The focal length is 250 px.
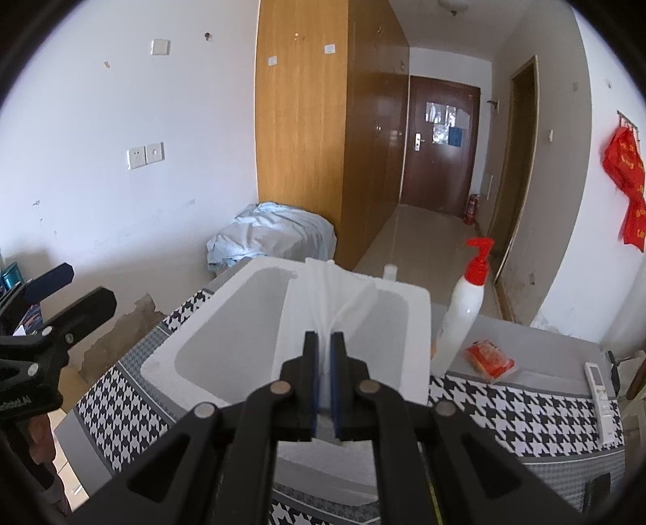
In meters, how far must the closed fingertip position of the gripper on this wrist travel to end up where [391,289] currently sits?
0.106

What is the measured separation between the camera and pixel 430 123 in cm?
277.2

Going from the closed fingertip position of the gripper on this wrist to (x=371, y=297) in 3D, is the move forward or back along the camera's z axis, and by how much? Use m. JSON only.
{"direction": "forward", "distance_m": 0.035}

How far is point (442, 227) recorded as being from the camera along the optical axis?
285.1 cm

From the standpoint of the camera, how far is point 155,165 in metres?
0.823

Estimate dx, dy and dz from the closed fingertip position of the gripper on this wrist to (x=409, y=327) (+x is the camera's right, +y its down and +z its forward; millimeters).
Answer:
(63, 3, 46)

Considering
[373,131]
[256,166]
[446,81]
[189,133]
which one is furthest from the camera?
[446,81]

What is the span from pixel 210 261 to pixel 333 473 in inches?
50.37

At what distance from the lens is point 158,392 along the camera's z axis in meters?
0.121

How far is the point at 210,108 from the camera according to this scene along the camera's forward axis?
3.138 ft

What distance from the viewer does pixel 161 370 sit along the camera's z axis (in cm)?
12.9

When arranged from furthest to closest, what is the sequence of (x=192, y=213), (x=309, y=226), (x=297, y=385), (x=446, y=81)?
(x=446, y=81)
(x=309, y=226)
(x=192, y=213)
(x=297, y=385)

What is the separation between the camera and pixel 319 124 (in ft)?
3.785

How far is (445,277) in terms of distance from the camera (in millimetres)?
1902

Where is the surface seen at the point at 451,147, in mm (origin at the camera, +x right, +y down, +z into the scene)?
(1810, -1797, 2819)

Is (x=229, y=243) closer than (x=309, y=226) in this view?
Yes

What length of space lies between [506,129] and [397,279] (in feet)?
6.734

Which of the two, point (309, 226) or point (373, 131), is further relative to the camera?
point (373, 131)

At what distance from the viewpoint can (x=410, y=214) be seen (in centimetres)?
316.1

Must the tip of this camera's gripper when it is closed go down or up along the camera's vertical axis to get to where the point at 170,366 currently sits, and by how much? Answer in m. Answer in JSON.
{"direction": "down", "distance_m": 0.024}

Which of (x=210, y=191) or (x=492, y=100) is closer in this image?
(x=210, y=191)

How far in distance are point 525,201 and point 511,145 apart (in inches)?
32.89

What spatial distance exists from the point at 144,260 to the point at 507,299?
226.5 cm

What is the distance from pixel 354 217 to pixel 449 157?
240.6 cm

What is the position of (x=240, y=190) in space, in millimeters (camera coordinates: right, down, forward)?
(-506, -513, 1384)

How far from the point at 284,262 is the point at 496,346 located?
379 millimetres

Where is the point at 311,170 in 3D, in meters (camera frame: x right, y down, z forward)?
(-0.067, -0.593, 1.317)
